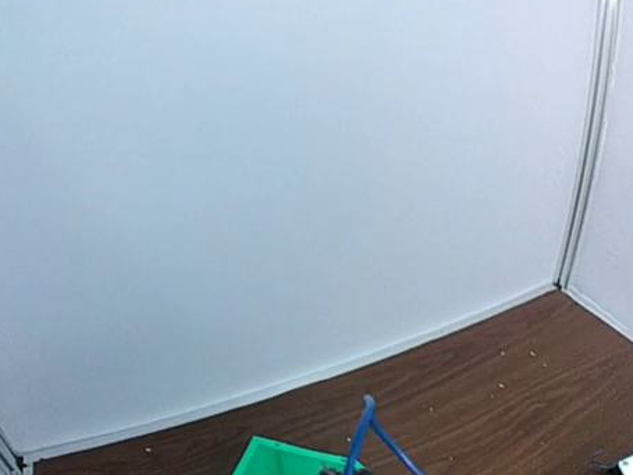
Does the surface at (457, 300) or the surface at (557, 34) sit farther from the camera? The surface at (457, 300).
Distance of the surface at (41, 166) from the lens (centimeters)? Approximately 49.2 centimeters.
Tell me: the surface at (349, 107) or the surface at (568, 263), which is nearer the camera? The surface at (349, 107).
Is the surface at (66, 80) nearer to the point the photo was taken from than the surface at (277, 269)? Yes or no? Yes.
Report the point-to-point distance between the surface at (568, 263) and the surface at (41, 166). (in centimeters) Approximately 104.7 centimeters.
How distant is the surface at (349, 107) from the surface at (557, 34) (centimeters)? Approximately 44.4 centimeters.
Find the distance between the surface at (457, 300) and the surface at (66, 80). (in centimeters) Approximately 76.3 centimeters.
